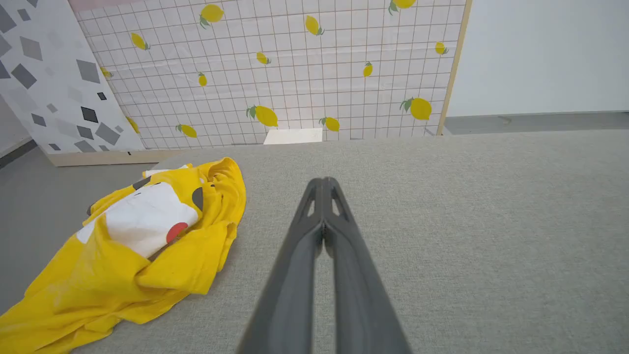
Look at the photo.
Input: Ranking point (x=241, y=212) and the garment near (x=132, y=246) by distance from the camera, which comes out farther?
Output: Farther: point (x=241, y=212)
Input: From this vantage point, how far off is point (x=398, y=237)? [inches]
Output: It's about 9.9in away.
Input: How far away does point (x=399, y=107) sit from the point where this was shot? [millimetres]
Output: I'd estimate 893mm.
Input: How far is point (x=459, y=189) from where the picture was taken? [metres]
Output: The camera is 0.302m from point (x=459, y=189).
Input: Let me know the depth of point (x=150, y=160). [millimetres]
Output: The depth is 1097mm.
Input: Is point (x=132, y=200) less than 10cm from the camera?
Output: no
